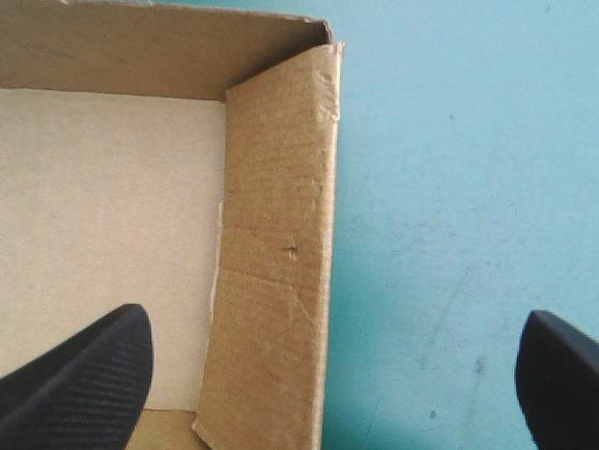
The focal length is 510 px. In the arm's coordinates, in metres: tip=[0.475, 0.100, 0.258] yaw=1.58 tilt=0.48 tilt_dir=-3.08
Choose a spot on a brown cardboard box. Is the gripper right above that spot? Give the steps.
Brown cardboard box: at (120, 91)
Where the gripper would land: (338, 298)
Error right in the image ≈ -0.125 m
Error up in the image ≈ 0.113 m
Image right, in the arm's axes = (cos(yaw), sin(yaw)) = (cos(1.58), sin(1.58)) = (-0.009, 1.000)
Image up, in the arm's axes = (-sin(yaw), cos(yaw)) = (-1.000, -0.009)
Move = error right × image right + error up × image up = -0.125 × (-0.009, 1.000) + 0.113 × (-1.000, -0.009) = (-0.112, -0.126) m
Goal = tip + move = (0.475, 0.100) + (-0.112, -0.126) = (0.363, -0.026) m
Length of the move = √((-0.112)² + (-0.126)²) = 0.169 m
Lined up (within 0.02 m)? 0.169 ≥ 0.02, so no
